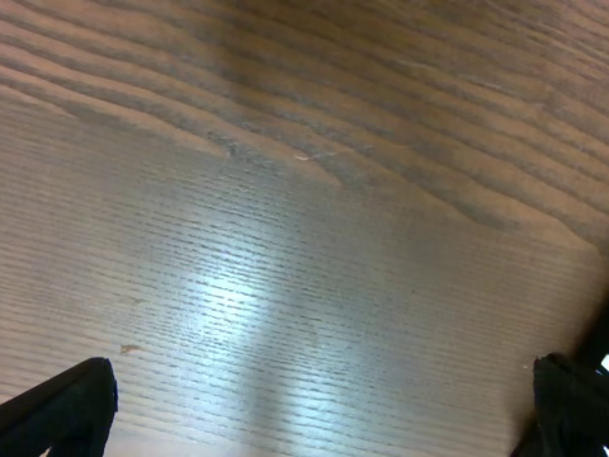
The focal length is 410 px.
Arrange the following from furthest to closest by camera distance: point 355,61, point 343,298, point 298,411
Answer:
point 298,411 > point 343,298 > point 355,61

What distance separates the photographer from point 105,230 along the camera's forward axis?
224mm

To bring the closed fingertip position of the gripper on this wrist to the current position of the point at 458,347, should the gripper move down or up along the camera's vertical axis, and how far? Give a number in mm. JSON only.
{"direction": "down", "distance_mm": 40}

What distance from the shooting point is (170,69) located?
0.203 meters

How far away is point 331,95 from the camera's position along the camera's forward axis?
0.679ft

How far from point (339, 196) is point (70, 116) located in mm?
138

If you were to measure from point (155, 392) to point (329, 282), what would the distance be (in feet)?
0.409

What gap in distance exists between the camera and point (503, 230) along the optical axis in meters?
0.228

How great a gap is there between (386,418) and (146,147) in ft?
0.709

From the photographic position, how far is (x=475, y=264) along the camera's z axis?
23.4cm

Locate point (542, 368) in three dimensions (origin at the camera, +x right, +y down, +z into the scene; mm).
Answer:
(54, 32, 88)

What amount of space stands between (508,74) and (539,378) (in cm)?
17.0

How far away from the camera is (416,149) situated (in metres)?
0.215

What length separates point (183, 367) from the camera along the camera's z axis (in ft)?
0.816

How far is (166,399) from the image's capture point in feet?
0.835

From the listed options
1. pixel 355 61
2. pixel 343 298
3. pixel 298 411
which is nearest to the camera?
pixel 355 61

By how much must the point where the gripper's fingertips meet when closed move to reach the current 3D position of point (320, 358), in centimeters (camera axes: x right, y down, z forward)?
(0.3, 4.5, 15.4)

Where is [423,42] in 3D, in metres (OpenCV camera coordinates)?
(0.059, -0.093, 0.200)

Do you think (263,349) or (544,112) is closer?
(544,112)

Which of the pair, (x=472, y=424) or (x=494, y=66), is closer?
(x=494, y=66)

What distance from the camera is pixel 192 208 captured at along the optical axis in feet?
0.729

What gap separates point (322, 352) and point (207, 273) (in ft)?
0.272

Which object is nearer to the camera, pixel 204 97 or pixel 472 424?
pixel 204 97

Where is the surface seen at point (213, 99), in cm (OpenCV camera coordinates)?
(-4.4, -6.3, 20.7)

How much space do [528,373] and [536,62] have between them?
19.0 centimetres

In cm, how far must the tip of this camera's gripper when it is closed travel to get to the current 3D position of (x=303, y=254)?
13.7

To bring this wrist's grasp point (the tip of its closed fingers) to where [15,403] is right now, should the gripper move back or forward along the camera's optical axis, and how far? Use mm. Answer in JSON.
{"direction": "back", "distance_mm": 21}
